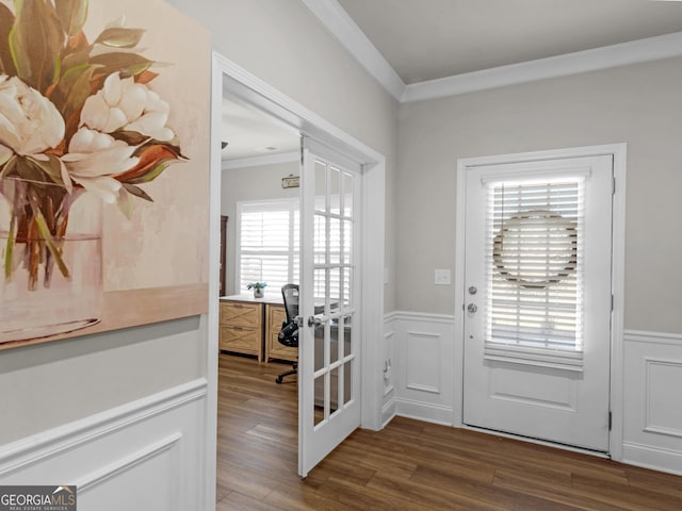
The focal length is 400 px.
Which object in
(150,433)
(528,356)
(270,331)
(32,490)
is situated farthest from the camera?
(270,331)

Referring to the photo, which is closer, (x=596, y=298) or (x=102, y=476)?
(x=102, y=476)

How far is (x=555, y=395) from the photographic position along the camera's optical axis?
279 cm

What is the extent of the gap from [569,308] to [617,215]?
2.23ft

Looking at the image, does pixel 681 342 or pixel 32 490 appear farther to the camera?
pixel 681 342

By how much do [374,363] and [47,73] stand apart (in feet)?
8.27

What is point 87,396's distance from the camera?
112cm

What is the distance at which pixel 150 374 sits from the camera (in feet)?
4.26

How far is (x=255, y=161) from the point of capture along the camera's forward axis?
552 cm

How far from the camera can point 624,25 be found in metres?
2.33

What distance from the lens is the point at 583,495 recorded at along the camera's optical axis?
7.21 ft

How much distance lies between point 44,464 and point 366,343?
2.15m

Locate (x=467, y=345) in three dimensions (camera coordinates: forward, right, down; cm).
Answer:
(305, 96, 69)

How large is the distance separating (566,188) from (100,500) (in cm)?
300

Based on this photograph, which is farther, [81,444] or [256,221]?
[256,221]

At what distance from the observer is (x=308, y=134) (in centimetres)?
228

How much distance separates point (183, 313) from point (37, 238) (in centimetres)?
51

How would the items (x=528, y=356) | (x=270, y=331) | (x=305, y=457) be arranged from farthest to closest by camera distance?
(x=270, y=331) → (x=528, y=356) → (x=305, y=457)

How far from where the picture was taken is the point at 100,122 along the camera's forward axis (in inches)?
43.6

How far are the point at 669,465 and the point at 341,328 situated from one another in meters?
2.20

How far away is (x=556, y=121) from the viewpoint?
2.79m

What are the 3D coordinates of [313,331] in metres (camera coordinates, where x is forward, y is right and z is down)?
(2.38, -0.16, 0.45)

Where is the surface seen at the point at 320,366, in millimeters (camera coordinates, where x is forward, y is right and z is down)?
(2506, -130, 698)
